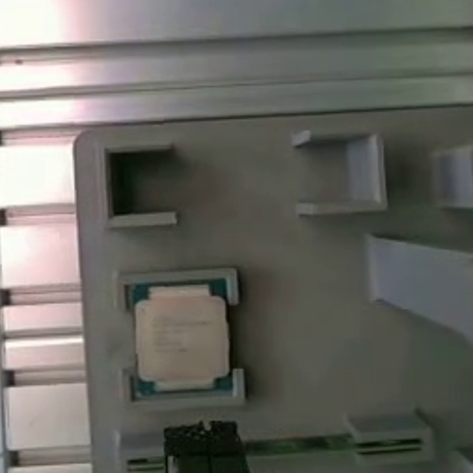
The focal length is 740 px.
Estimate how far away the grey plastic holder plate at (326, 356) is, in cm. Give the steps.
Real size: about 15.5 cm
Edges: (289, 118), (311, 434)
Apparent size = sqrt((311 - 289)^2 + (434 - 118)^2) = 317 px
Depth = focal length * real size / apparent size = 740 * 15.5 / 317 = 36.2 cm
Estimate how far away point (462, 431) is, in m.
0.364
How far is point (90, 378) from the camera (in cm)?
36.0
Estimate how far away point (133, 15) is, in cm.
37.3
